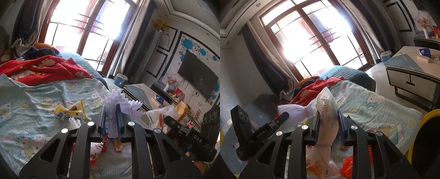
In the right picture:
Input: Next, the distance between point (317, 73) and the thin plastic bag seen at (326, 110). Give it in inches.
Output: 68.0
Input: Tell me the distance from the camera to point (386, 147). Give it in inches.
Output: 1.9
Input: Give me the range from the camera to the thin plastic bag seen at (326, 110). Give it in inches.
Output: 4.2
Input: What's the camera depth reading for the bed seen at (378, 110)? Give it in inches.
Output: 10.3
Input: Give me the difference in range between point (323, 42) and point (297, 97), the first being farther. Give it in inches.
Output: 31.2
Input: I want to know how far point (265, 109) is from point (379, 81). Give it in inches.
Output: 81.7
Input: Please verify whether the lens is less than 200 inches from point (317, 73). Reply YES or NO.
Output: YES.
